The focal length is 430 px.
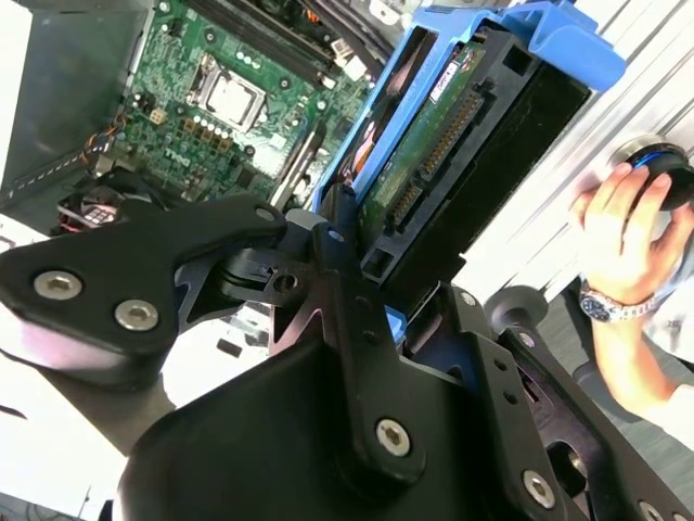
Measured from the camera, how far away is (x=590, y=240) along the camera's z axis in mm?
439

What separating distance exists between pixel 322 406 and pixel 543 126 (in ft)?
0.285

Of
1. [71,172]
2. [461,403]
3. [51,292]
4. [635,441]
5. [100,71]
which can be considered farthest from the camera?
[635,441]

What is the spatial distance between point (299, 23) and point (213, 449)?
37.4 centimetres

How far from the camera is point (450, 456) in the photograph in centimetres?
7.5

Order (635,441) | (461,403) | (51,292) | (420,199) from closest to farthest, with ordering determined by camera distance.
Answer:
(51,292) → (461,403) → (420,199) → (635,441)

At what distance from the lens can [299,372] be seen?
0.253 feet

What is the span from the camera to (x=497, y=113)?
10.8 cm

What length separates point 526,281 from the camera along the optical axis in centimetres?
51.2

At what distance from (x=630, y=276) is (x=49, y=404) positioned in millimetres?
496

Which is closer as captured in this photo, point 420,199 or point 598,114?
point 420,199

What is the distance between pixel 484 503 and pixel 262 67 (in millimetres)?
396

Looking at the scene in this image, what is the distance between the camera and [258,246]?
0.111 meters

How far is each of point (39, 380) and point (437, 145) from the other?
0.100m

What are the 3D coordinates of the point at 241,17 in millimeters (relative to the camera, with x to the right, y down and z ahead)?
(-89, -204, 363)

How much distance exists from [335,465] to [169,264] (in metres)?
0.046

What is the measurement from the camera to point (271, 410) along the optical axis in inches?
2.67

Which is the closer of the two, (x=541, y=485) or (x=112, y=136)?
(x=541, y=485)

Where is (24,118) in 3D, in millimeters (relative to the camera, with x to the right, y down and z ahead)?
(-221, -96, 292)

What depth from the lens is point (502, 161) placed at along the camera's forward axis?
0.371ft

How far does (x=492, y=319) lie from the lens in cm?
52.8

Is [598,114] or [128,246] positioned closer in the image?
[128,246]

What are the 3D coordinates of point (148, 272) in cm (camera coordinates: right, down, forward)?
(-3.5, 0.3, 7.6)
